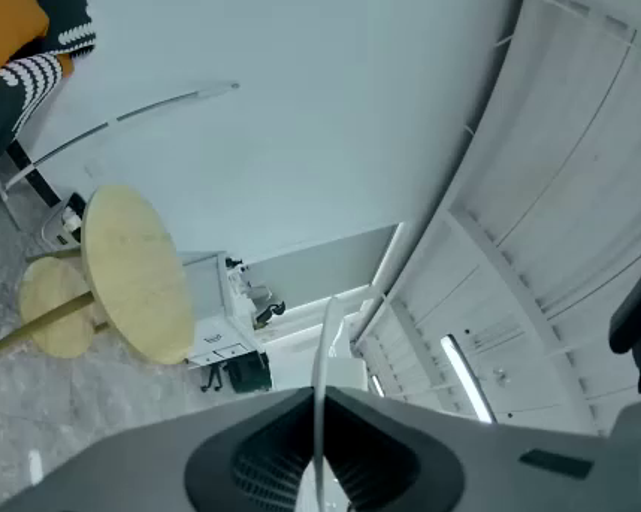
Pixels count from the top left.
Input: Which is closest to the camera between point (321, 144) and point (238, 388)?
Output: point (321, 144)
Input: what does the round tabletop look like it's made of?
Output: Light wood, by the look
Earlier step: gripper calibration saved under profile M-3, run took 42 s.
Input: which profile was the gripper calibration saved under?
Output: M-3
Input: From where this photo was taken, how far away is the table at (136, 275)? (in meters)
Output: 0.5
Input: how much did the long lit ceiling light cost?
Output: Can't tell from the photo
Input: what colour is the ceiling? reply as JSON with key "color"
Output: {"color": "white"}
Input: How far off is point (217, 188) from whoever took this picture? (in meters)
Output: 1.1
